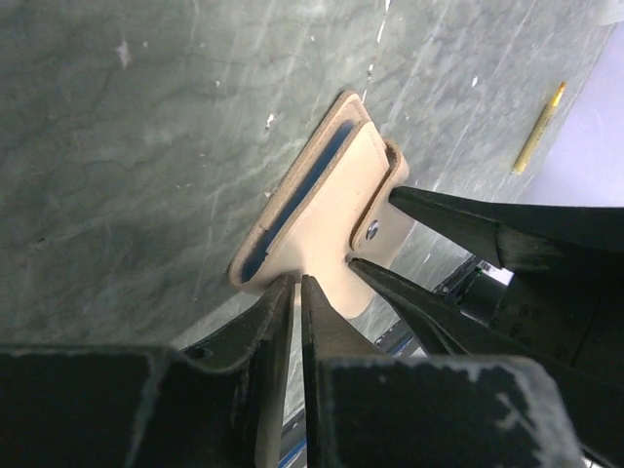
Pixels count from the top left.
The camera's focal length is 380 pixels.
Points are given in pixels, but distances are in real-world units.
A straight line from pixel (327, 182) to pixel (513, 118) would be 278 millimetres long.
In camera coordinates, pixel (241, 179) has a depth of 119 millimetres.
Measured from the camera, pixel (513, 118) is 337 millimetres away.
